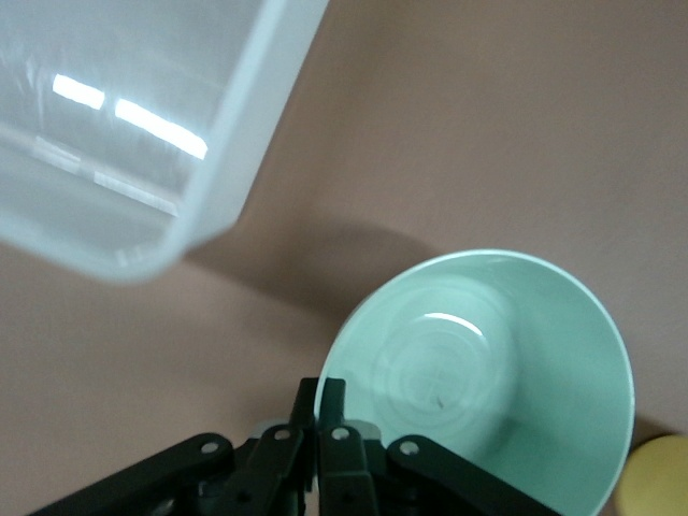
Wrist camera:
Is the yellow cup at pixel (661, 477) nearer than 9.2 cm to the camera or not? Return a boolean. false
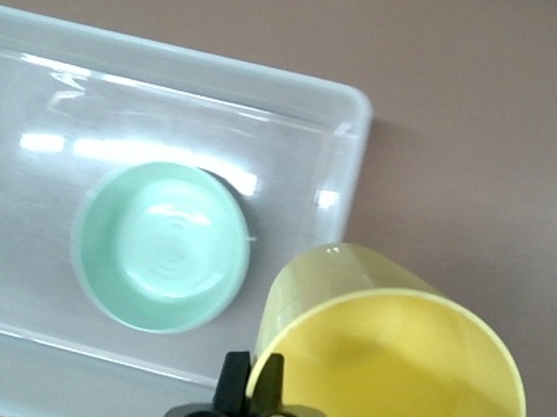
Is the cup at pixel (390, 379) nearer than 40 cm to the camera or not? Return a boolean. true
